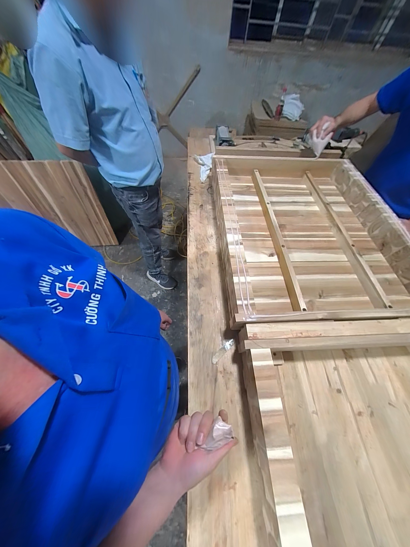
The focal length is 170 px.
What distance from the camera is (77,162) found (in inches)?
41.81

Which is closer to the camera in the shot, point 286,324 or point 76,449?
point 76,449

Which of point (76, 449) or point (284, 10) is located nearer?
point (76, 449)

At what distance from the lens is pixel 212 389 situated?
1.534 feet

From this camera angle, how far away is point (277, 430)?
0.35m

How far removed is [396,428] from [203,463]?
0.54m

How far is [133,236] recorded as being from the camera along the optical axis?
171.1cm

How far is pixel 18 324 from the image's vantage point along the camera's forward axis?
13.9 centimetres

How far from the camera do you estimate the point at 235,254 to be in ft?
1.84

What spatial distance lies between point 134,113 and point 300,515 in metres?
1.16

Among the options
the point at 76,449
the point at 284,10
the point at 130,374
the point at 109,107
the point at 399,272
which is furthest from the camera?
the point at 284,10

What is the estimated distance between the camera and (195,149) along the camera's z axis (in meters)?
1.04

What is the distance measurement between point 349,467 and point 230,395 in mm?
305

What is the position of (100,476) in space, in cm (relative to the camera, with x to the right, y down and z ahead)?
(-10.0, 19.4, 16.5)

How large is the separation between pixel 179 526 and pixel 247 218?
1.54m

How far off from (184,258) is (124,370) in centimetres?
141.2

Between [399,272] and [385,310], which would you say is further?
[399,272]

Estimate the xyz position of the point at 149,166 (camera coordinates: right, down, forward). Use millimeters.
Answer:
(-250, -484, 783)

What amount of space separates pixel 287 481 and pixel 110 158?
108.5cm

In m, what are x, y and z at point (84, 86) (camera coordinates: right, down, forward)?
(-0.356, -0.552, 0.512)

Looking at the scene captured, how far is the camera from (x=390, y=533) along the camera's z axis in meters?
0.36

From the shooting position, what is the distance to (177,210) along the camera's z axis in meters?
1.96

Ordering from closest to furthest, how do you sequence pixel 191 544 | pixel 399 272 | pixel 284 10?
pixel 191 544 → pixel 399 272 → pixel 284 10
